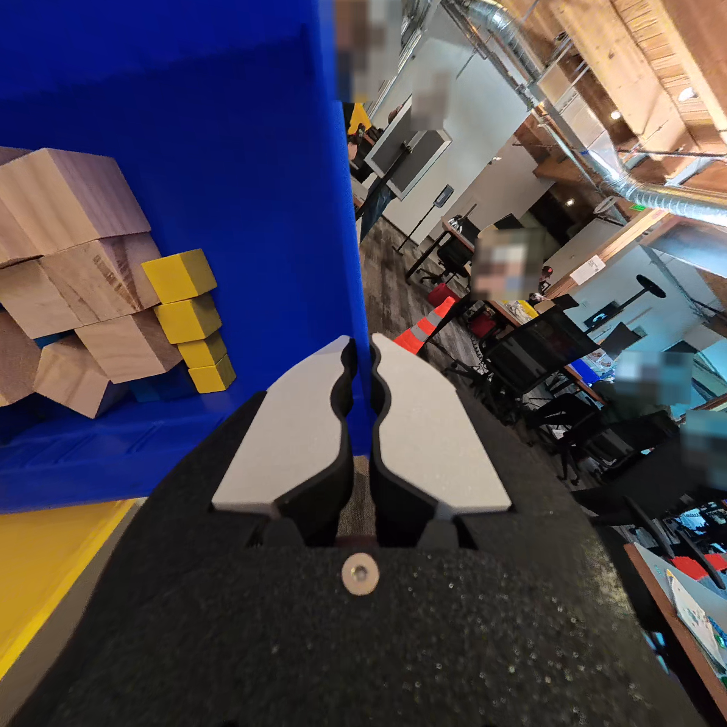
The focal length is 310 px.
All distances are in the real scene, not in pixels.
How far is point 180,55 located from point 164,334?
139mm

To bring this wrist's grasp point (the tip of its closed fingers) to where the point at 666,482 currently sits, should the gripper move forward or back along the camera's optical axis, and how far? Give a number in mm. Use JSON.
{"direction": "forward", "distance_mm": 1279}

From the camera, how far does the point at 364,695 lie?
0.038 meters

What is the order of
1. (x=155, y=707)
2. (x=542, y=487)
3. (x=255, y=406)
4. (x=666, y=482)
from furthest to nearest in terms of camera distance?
(x=666, y=482) > (x=255, y=406) > (x=542, y=487) > (x=155, y=707)

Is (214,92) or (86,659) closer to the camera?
(86,659)

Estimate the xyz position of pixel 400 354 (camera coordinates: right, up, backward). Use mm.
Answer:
(13, 3, -111)

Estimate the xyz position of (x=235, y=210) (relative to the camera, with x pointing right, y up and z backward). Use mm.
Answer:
(-72, 86, -172)

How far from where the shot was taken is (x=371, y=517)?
127.9 centimetres

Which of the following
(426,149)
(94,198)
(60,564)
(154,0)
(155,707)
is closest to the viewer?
(155,707)

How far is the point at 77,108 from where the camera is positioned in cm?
15.3

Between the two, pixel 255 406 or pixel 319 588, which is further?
pixel 255 406

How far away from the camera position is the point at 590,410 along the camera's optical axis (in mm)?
2821

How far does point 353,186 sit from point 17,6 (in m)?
2.253

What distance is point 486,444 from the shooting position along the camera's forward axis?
3.04 inches

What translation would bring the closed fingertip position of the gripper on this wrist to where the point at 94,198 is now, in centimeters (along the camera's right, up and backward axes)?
(-13.0, 7.0, -0.5)

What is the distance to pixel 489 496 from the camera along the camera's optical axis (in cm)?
6.5

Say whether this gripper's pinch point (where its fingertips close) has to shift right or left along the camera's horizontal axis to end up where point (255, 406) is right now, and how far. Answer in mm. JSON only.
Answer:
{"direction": "left", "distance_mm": 30}

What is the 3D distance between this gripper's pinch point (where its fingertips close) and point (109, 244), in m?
0.139

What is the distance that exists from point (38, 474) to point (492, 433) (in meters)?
0.227

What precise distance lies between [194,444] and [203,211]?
131mm

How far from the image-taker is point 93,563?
226 millimetres

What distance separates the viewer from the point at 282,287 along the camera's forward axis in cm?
18.9

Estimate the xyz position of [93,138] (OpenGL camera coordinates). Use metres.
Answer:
(-0.140, 0.117, -0.159)

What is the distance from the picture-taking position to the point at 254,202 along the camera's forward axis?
0.556 feet

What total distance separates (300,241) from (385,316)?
2.726 meters

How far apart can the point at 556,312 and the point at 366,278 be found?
5.946ft

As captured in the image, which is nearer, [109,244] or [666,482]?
[109,244]
